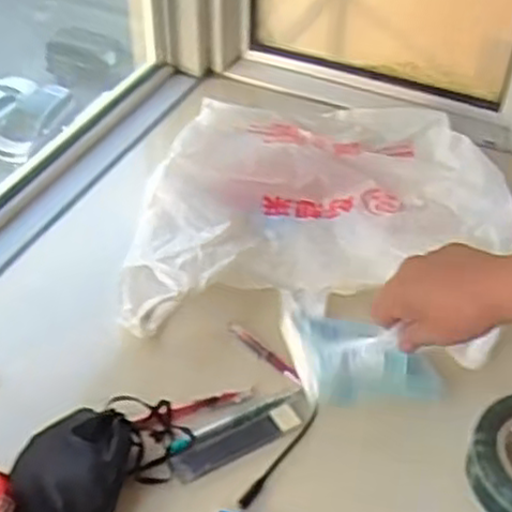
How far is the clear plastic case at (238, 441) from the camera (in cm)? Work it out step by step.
Endpoints: (168, 465), (306, 398)
Physical span ≈ 13.8 cm
Span in pixels = √((306 − 168)² + (465 − 398)²) = 153 px
Focal length ≈ 780 px
Depth = focal length × physical span ÷ span in pixels = 780 × 13.8 ÷ 153 = 70.4 cm
